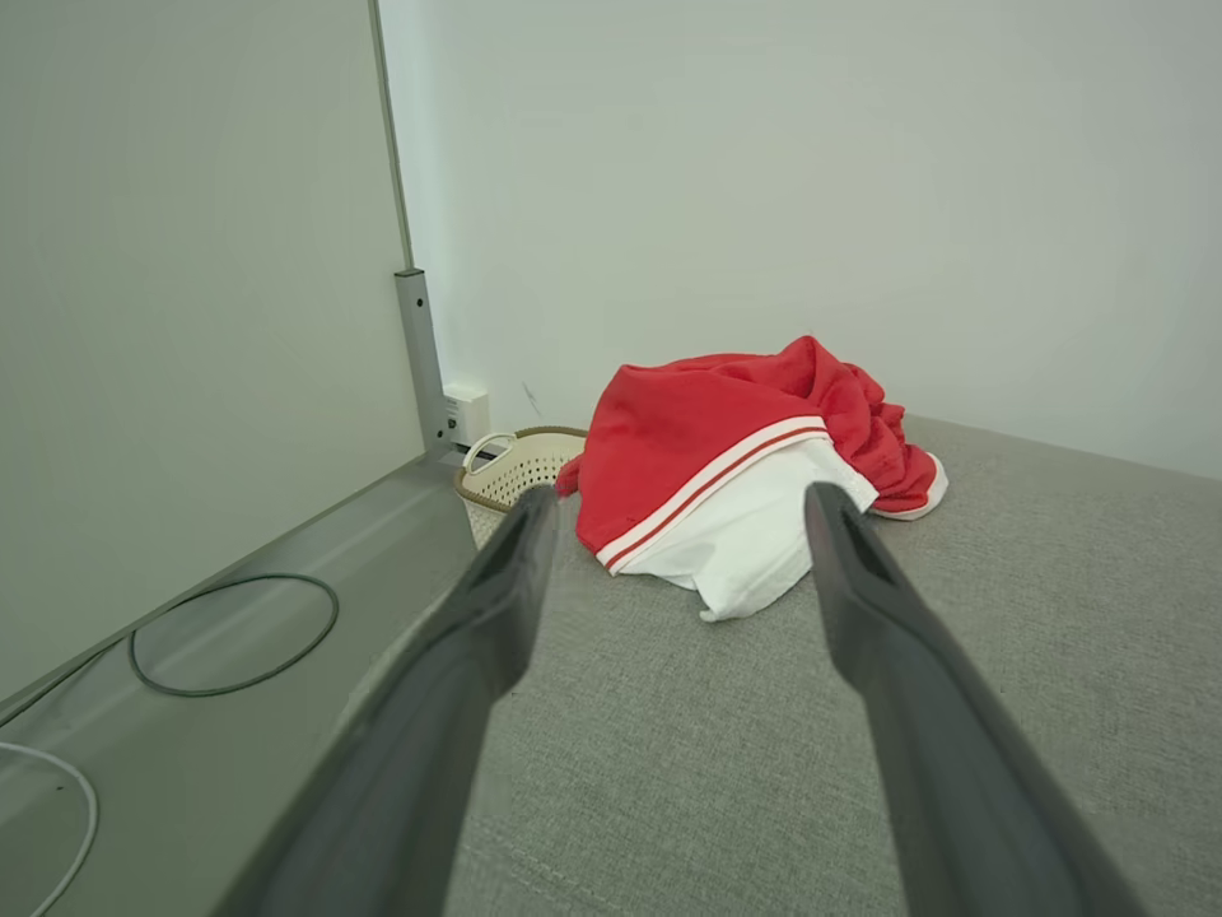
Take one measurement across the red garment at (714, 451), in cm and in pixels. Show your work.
Real size ≈ 25.3 cm
Endpoints: (557, 480), (902, 417)
Apparent size = √((902 − 557)² + (480 − 417)²) = 351 px
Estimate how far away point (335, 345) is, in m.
0.824
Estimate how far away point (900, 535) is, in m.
0.358
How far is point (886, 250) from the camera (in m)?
0.664
